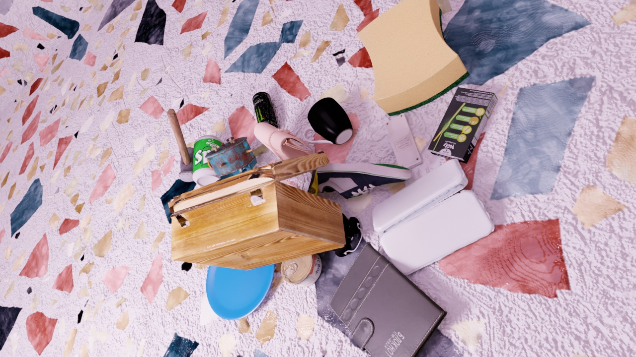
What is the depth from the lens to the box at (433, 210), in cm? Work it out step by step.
Edges: (381, 246), (475, 193)
Actual size across the line of sight ≈ 20.8 cm
Size in pixels = sqrt((475 - 381)^2 + (246 - 193)^2) = 108 px
Focal length ≈ 460 px
Distance = focal length * actual size / size in pixels = 460 * 20.8 / 108 = 88.6 cm
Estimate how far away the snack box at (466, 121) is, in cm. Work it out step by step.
Edges: (479, 90), (446, 157)
Actual size across the line of sight ≈ 15.2 cm
Size in pixels = sqrt((479 - 446)^2 + (157 - 90)^2) = 75 px
Distance = focal length * actual size / size in pixels = 460 * 15.2 / 75 = 93.2 cm
